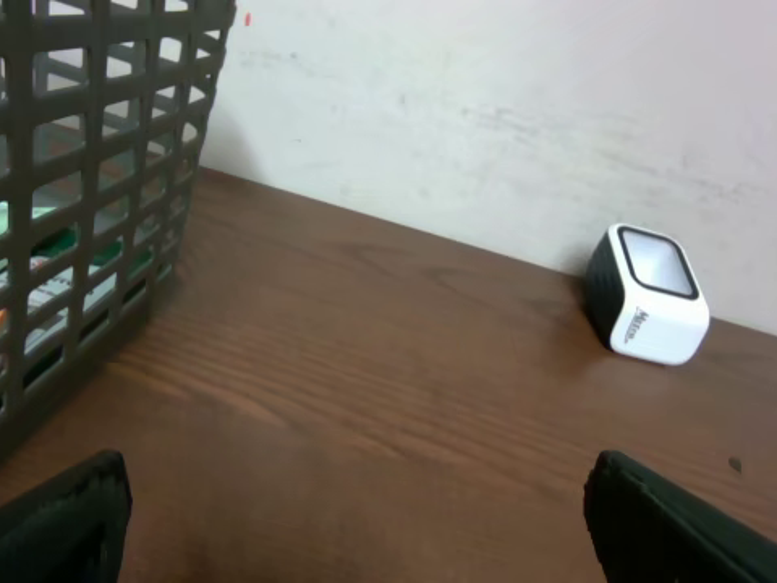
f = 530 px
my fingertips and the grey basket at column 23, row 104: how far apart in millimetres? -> 154 mm
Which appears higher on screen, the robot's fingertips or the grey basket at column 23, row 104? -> the grey basket at column 23, row 104
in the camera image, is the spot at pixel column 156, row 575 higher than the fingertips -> no
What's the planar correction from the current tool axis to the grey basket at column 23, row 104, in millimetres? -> 104 mm left, then 53 mm up
